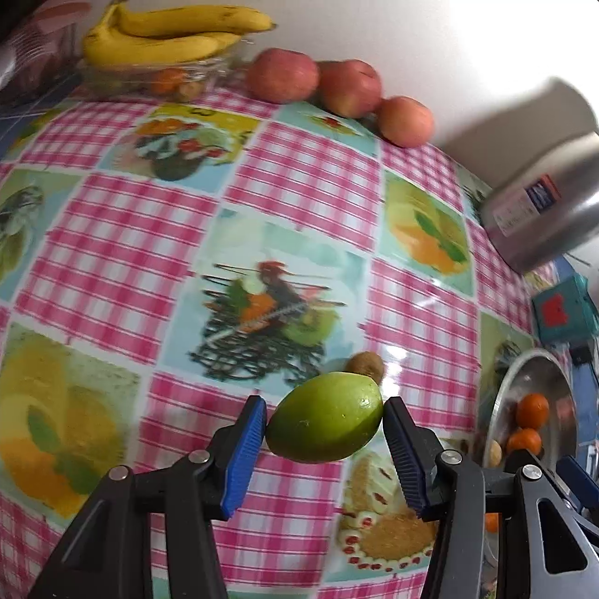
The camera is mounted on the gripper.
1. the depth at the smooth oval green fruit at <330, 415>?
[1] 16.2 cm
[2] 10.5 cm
2
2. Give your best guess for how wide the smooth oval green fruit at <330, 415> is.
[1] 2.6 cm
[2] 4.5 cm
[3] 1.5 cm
2
